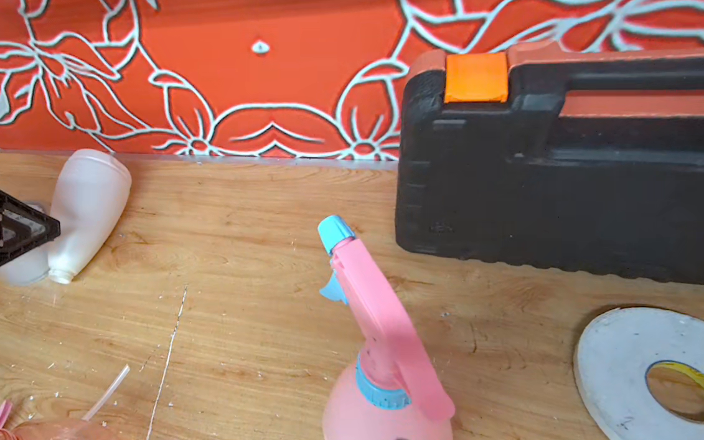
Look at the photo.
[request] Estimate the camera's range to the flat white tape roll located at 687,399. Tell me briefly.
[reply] Depth: 362 millimetres.
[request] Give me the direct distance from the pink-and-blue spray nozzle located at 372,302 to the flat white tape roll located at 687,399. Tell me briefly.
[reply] roughly 293 millimetres
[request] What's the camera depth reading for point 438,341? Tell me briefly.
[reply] Depth: 387 millimetres.
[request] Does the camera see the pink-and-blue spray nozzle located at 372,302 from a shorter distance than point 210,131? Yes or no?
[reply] Yes
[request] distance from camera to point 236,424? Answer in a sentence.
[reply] It's 335 millimetres away.
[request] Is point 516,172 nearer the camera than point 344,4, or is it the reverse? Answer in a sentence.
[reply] The closer one is point 516,172.
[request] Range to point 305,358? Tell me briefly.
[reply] Somewhere near 374 millimetres.
